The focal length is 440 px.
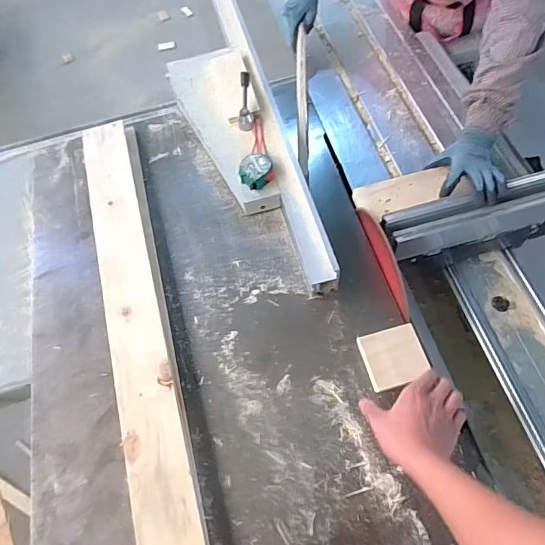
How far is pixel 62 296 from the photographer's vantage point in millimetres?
804

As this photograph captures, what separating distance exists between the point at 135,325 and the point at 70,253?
235 mm

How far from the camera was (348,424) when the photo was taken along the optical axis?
2.224 ft

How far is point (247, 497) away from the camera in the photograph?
643mm

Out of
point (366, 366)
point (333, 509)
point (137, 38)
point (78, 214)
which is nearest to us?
point (333, 509)

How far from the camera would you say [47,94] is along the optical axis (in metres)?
1.959

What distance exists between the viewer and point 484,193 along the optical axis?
77.6 centimetres

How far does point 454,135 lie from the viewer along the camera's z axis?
0.926 metres

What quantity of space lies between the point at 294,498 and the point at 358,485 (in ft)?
0.308

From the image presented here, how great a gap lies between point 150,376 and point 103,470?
14.9 centimetres

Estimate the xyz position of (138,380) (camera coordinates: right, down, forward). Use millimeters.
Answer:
(-207, 168, 685)

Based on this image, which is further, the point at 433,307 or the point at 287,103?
the point at 287,103

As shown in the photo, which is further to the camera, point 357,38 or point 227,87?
point 357,38

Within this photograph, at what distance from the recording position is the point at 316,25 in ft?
3.614

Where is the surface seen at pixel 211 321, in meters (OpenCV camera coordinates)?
(-0.106, 0.085, 0.775)

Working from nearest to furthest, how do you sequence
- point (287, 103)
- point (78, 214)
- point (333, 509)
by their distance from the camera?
point (333, 509) → point (78, 214) → point (287, 103)

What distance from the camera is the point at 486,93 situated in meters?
0.810

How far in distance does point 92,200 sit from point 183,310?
29.1cm

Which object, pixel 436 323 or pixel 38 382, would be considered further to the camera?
pixel 436 323

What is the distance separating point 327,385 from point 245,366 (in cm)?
13.9

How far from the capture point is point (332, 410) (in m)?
0.690

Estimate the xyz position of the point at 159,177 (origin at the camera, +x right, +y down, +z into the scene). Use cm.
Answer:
(-23.6, -19.9, 92.4)

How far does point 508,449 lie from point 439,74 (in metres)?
0.806
